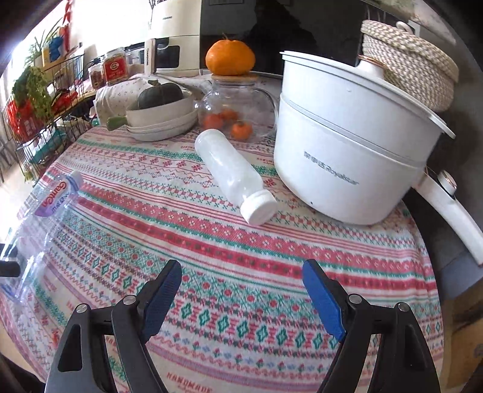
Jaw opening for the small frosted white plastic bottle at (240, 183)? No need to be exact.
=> 44 millimetres.
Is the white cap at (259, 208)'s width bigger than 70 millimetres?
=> No.
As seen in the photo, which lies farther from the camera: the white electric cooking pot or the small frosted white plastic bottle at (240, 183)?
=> The small frosted white plastic bottle.
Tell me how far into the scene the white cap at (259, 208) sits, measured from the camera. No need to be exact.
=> 182 millimetres.
